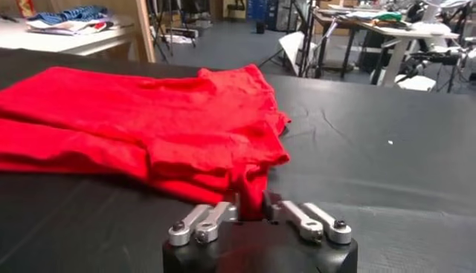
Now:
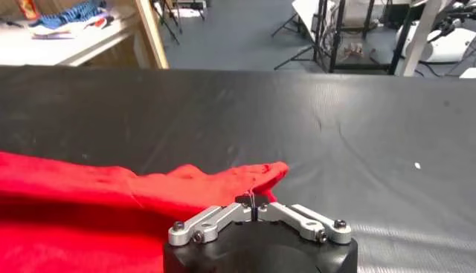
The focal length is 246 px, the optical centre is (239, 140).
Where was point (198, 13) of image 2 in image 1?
[189, 41]
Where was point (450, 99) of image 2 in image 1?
[416, 103]
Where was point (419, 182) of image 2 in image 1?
[392, 155]
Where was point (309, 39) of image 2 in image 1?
[293, 73]
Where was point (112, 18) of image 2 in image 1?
[112, 24]
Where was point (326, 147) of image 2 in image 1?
[312, 127]
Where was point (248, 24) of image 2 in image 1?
[237, 55]
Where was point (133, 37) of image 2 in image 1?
[129, 45]
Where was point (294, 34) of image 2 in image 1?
[280, 68]
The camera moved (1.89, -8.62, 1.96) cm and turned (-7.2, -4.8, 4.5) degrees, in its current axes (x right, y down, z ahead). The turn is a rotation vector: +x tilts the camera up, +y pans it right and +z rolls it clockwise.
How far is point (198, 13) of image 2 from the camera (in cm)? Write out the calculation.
In image 1: (189, 41)
Lens distortion: small
Corrected for the turn = (189, 41) rotated by (7.2, 4.8, -4.5) degrees = (199, 9)
Parallax in y = 9 - 13 = -4 px, too small to triangulate
Depth by eye ~ 420.4 cm
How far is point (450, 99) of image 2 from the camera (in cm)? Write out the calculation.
In image 1: (416, 103)
Lens distortion: small
Corrected for the turn = (416, 103) rotated by (7.2, 4.8, -4.5) degrees = (451, 51)
Parallax in y = 51 - 99 = -48 px
Pixels from centre = 51 - 140 = -89 px
Depth = (focal length * move down - pixels from centre * move ahead) / parallax = (246 * (-8.62) - (-89) * 1.96) / (-48) = (-2120.52 - (-174.44)) / (-48) = -1946.08 / (-48) = 40.5 cm
